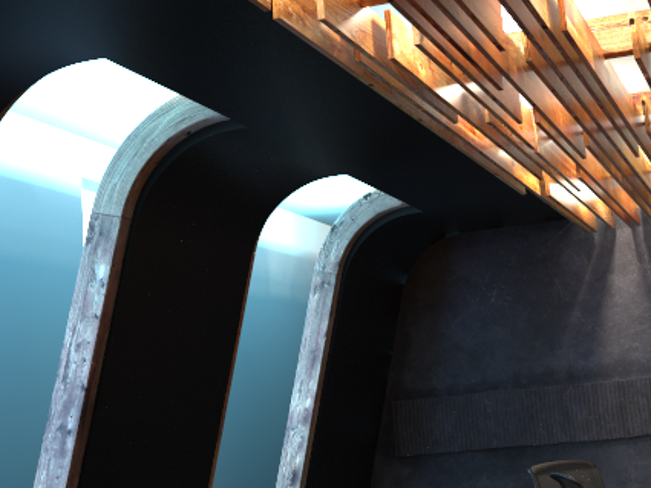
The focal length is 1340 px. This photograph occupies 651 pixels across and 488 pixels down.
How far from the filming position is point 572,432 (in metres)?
10.9

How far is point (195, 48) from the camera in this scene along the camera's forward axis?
17.6 ft

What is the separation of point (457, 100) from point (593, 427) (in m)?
5.25

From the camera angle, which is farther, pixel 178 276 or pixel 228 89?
pixel 178 276

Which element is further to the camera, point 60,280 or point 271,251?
point 271,251

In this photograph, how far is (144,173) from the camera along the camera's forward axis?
22.7 ft

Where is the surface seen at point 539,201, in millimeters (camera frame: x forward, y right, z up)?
(9869, 1580, 316)

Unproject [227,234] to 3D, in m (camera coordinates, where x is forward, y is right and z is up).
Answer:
(7.99, -0.57, 0.06)

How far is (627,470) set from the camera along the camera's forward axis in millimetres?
10718

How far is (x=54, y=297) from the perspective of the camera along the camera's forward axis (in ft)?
27.8

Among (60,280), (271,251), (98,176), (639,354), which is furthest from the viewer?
(271,251)

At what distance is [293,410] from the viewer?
32.6 ft

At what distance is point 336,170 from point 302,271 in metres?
4.70

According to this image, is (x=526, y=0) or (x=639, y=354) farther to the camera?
(x=639, y=354)

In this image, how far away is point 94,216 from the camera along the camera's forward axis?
22.7 feet

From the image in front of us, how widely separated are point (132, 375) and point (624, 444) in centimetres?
497

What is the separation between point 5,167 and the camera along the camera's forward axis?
8.10 metres

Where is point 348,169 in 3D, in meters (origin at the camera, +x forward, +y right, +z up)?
(8.08, 0.14, 0.45)

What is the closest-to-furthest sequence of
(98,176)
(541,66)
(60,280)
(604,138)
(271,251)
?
1. (541,66)
2. (604,138)
3. (60,280)
4. (98,176)
5. (271,251)

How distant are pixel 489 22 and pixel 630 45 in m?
1.31

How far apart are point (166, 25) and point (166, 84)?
85cm

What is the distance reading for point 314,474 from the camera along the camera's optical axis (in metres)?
10.1

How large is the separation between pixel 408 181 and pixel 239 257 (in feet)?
4.00
